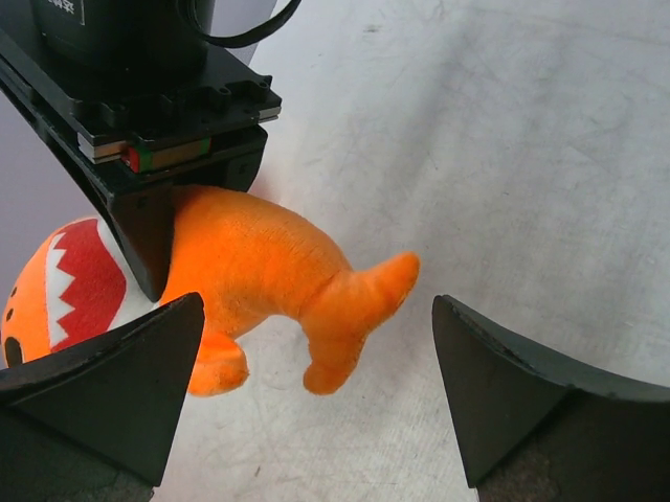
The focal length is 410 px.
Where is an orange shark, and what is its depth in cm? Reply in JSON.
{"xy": [257, 261], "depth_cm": 15.0}
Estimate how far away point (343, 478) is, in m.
0.323
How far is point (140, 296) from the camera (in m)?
0.191
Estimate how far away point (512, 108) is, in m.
0.323
